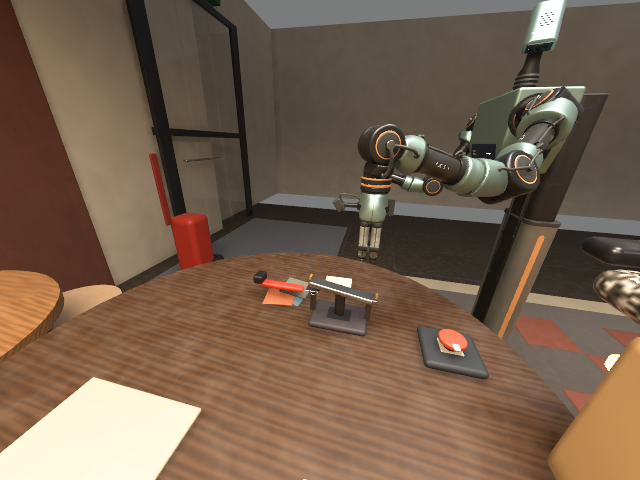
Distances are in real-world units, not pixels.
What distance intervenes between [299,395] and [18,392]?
1.812 feet

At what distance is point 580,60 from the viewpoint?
3872mm

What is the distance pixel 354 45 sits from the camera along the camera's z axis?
4476 millimetres

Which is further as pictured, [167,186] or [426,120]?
[426,120]

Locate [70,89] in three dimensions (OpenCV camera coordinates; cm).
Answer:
(-173.4, -104.6, 162.1)

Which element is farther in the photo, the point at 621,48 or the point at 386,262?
the point at 621,48

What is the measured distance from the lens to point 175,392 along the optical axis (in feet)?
1.53

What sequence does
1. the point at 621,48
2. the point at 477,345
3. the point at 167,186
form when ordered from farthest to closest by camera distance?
the point at 621,48
the point at 167,186
the point at 477,345

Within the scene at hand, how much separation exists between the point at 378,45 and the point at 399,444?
574.6 centimetres

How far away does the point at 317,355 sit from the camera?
0.56 metres

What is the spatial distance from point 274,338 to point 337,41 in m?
5.68

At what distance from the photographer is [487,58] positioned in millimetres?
4120

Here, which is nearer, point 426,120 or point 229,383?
point 229,383

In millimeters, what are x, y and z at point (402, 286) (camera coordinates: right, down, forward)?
(296, 167, 838)

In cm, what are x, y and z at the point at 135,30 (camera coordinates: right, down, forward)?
(-152.5, -173.2, 192.9)

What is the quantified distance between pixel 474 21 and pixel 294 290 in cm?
575.7

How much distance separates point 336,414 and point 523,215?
998 millimetres

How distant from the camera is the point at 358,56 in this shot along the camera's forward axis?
452.6 cm

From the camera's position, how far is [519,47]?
397.7cm

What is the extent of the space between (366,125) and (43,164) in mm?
4813

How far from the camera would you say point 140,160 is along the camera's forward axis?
215.8 cm

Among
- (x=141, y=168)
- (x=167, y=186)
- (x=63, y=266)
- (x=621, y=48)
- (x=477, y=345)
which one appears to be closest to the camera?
(x=477, y=345)

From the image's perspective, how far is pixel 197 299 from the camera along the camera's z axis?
0.74m
